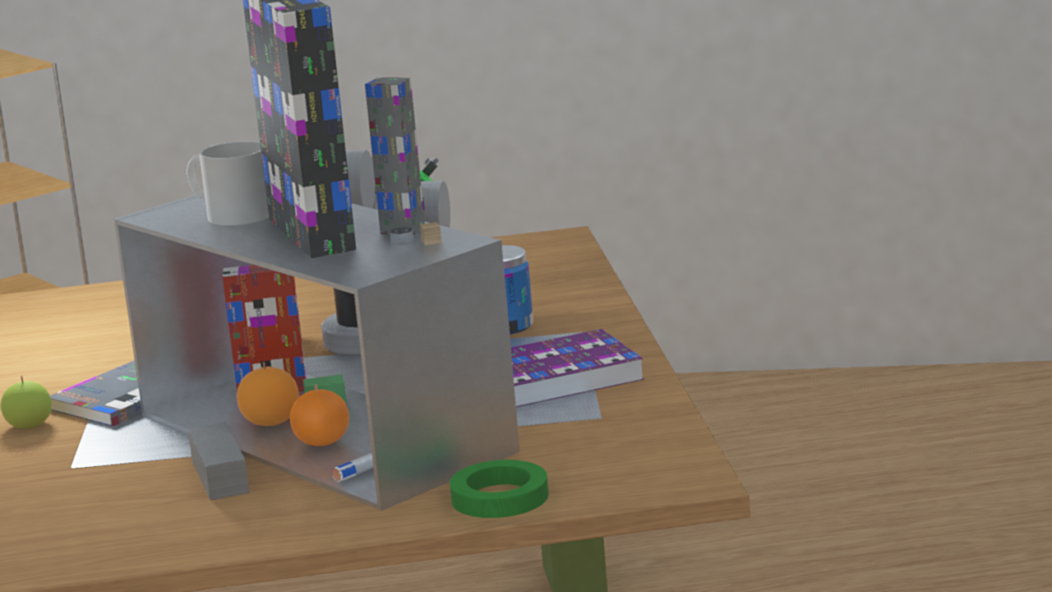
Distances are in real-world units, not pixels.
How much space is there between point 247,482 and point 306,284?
0.81 meters

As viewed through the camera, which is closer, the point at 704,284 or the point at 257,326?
the point at 257,326

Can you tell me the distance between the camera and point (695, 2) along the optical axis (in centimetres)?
533.4

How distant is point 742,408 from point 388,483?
284.9 cm

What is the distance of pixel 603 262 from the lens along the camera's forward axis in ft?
11.33

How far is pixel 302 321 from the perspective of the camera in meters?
3.30

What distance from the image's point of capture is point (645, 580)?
4.54 meters

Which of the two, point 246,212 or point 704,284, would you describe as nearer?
point 246,212

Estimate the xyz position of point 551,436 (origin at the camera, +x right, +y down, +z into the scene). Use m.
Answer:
(0.032, 0.175, 2.797)

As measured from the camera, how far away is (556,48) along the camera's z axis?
5409 mm

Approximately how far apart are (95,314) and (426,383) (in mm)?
951

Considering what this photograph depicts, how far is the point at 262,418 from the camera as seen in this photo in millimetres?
2857

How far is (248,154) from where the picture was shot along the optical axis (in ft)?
9.43

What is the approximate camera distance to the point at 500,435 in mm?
2728

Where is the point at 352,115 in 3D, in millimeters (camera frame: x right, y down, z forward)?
(-427, -445, 5524)

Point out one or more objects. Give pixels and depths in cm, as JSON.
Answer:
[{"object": "battery", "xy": [352, 468], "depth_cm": 269.6}]

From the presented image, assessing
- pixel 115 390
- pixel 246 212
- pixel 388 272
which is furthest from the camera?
pixel 115 390

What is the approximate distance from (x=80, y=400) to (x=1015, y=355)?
10.183 ft
